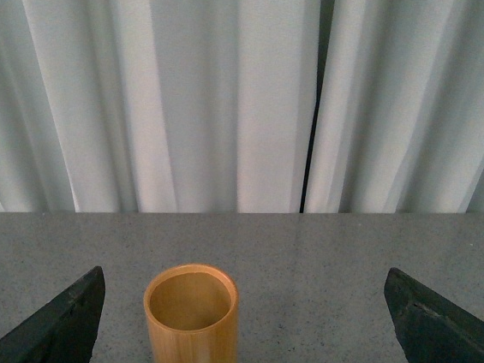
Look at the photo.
* **the holder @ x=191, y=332 from fingertips, gripper axes (cm; use signs: + is left and down and forward):** (2.3, 15.1, 10.1)
